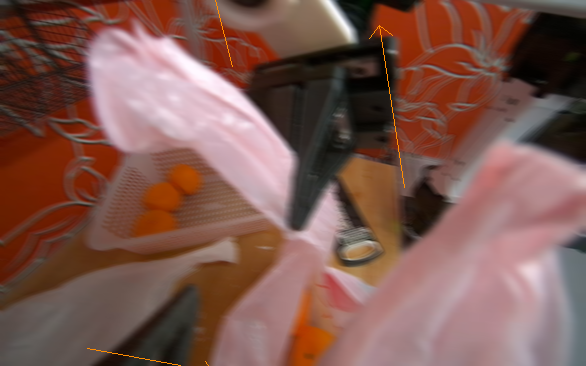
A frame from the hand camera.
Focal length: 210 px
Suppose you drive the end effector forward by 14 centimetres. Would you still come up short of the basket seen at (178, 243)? Yes
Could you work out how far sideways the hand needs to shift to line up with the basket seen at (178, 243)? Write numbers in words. Left by twenty-four centimetres
